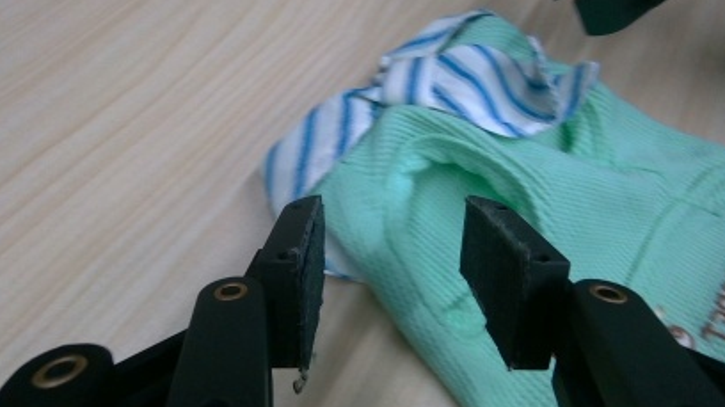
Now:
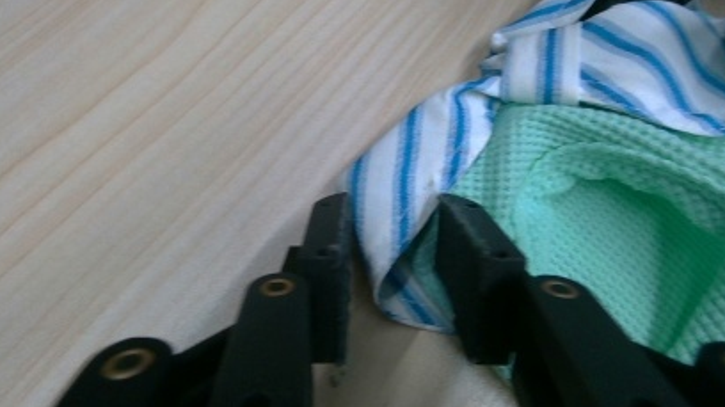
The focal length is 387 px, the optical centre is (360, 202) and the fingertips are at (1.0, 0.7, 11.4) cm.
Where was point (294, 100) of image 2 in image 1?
[239, 115]
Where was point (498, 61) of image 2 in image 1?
[382, 76]
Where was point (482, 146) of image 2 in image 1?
[364, 131]
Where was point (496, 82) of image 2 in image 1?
[377, 91]
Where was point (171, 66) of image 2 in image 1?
[149, 90]
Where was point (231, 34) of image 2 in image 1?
[195, 68]
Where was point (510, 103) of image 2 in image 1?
[385, 106]
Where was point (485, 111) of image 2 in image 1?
[367, 110]
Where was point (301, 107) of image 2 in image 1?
[244, 120]
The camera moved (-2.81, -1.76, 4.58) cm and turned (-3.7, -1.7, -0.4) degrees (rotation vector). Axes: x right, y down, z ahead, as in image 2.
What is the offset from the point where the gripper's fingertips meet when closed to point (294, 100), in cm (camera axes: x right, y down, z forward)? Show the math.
Same point in image 1: (239, 115)
Lens distortion: small
Without the rotation = (239, 115) rotated by (3.7, 1.7, 0.4) degrees = (250, 88)
Disparity in x = 250 - 294 = -44 px
Pixels from centre = 250 - 360 = -110 px
Depth = (focal length * move right - pixels from centre * move ahead) / disparity = (387 * (-2.81) - (-110) * 4.58) / (-44) = (-1087.47 - (-503.8)) / (-44) = -583.67 / (-44) = 13.3 cm
Right of the camera = (x - centre x) * depth / focal length = (294 - 360) * 13.3 / 387 = -2.3 cm
Down from the camera = (y - centre y) * depth / focal length = (100 - 202) * 13.3 / 387 = -3.5 cm
Offset = (right, down, depth) - fingertips = (-2.3, -3.5, 13.3) - (1.0, 0.7, 11.4) = (-3.3, -4.2, 1.9) cm
Would the fingertips close on that exact spot? no
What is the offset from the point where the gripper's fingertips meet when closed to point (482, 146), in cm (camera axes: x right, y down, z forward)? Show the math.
Same point in image 1: (364, 131)
Lens distortion: small
Without the rotation = (364, 131) rotated by (3.7, 1.7, 0.4) degrees = (376, 105)
Disparity in x = 376 - 482 = -106 px
Pixels from centre = 376 - 360 = 16 px
Depth = (focal length * move right - pixels from centre * move ahead) / disparity = (387 * (-2.81) - 16 * 4.58) / (-106) = (-1087.47 - 73.28) / (-106) = -1160.75 / (-106) = 11.0 cm
Right of the camera = (x - centre x) * depth / focal length = (482 - 360) * 11.0 / 387 = 3.5 cm
Down from the camera = (y - centre y) * depth / focal length = (146 - 202) * 11.0 / 387 = -1.6 cm
Offset = (right, down, depth) - fingertips = (3.5, -1.6, 11.0) - (1.0, 0.7, 11.4) = (2.5, -2.3, -0.4) cm
Would the fingertips close on that exact spot? no
